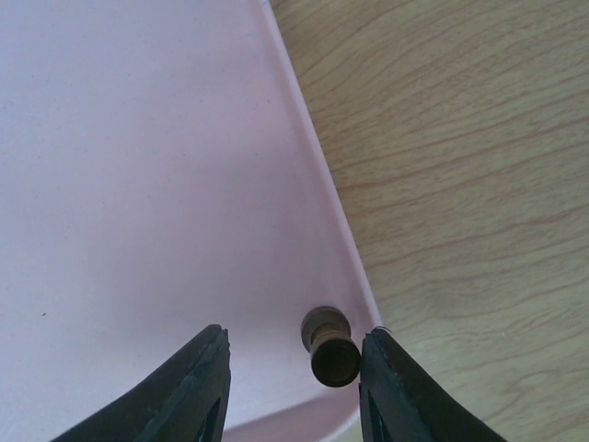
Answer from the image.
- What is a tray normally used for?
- holding or carrying things
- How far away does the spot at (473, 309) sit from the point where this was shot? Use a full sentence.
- Seen from the camera, the spot at (473, 309) lies at a depth of 5.1 inches.
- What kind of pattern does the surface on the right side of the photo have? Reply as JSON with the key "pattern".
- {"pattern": "wood grain"}
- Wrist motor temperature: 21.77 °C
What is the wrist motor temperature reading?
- 21.77 °C
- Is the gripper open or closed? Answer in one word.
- Open
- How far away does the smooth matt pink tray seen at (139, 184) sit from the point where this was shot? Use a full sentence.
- The smooth matt pink tray seen at (139, 184) has a depth from the camera of 4.9 inches.
